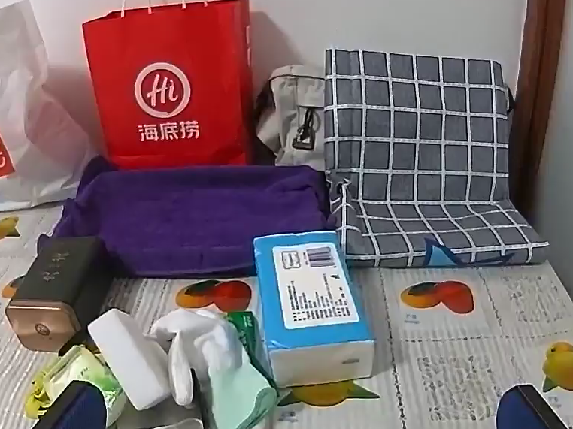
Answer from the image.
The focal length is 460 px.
The estimated depth of the purple towel at pixel (186, 222) from the camera is 61.7 cm.
The estimated width of the blue tissue pack at pixel (315, 330) is 8.8 cm.
By my estimate, the blue tissue pack at pixel (315, 330) is 38.4 cm from the camera.
